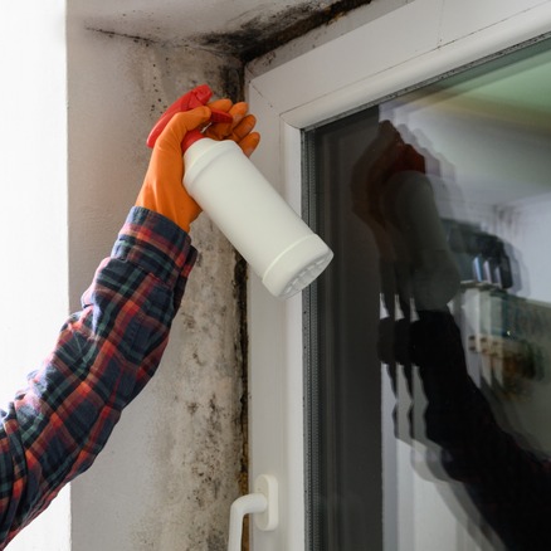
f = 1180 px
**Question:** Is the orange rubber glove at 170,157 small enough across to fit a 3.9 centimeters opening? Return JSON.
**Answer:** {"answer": false}

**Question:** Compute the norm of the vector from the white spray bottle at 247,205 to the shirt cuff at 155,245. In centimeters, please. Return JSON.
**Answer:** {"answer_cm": 11.5}

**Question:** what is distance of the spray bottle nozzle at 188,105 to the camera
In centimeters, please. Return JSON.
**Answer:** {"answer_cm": 128.1}

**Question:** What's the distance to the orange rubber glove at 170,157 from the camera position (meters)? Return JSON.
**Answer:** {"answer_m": 1.247}

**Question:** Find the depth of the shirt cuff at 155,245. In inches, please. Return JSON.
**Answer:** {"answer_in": 49.3}

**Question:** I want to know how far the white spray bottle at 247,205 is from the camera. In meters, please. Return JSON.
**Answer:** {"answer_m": 1.194}

